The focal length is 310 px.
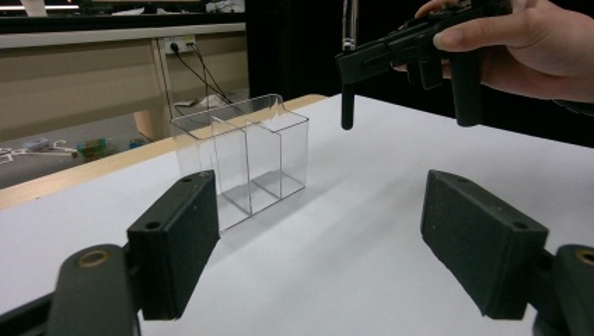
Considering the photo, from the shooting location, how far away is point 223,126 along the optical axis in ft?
1.00

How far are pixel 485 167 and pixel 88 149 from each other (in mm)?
2032

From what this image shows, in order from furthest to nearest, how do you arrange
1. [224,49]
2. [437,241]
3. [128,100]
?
[224,49], [128,100], [437,241]

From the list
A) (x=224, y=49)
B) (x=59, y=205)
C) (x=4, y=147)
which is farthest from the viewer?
(x=4, y=147)

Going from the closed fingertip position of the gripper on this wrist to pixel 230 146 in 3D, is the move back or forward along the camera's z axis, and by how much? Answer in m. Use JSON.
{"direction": "forward", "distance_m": 0.146}

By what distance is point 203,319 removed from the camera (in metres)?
0.22

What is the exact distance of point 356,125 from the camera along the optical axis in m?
0.54

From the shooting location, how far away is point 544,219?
12.65 inches

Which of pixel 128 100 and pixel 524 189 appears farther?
pixel 128 100

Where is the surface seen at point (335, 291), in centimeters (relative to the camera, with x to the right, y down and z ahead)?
(3.0, 9.8, 24.0)

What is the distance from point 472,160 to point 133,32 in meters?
1.46

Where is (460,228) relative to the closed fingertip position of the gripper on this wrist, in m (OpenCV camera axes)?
(0.035, 0.009, -0.032)

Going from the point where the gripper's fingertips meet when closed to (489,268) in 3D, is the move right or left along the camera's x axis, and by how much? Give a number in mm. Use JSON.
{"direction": "right", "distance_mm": 36}

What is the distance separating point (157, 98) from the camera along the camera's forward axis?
160.4 centimetres

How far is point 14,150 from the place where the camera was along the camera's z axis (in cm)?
191.2

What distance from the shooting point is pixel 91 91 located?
1.40m

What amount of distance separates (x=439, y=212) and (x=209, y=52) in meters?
1.77

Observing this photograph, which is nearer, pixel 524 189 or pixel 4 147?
pixel 524 189

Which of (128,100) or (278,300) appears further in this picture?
(128,100)

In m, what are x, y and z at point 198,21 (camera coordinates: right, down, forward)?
(-0.380, -0.563, 1.162)

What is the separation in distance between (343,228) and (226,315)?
13.8 cm

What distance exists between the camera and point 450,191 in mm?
86

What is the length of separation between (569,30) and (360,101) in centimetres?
45.0

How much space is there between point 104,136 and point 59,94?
740mm

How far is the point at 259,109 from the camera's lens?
34.4 cm

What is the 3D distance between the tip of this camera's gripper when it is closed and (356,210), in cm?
22.7

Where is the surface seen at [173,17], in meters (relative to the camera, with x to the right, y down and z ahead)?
(-0.457, -0.556, 1.113)
